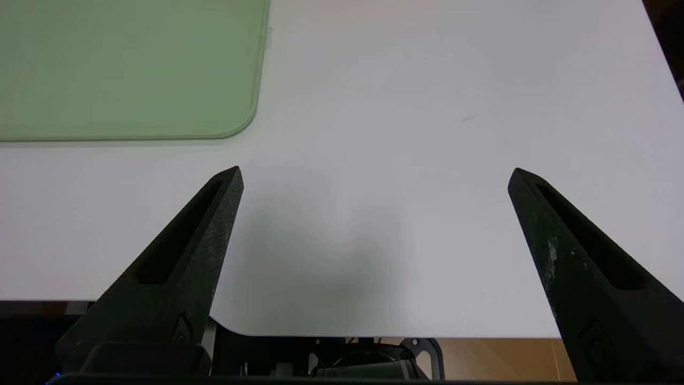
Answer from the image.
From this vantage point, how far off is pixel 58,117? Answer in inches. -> Approximately 13.2 inches.
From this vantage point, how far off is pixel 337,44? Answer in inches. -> Approximately 14.1 inches.
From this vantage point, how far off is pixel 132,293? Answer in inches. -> Approximately 2.7 inches.
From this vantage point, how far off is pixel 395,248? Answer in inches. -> Approximately 11.1 inches.
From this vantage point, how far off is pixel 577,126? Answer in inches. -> Approximately 12.5 inches.
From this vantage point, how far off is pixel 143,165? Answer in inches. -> Approximately 12.5 inches.
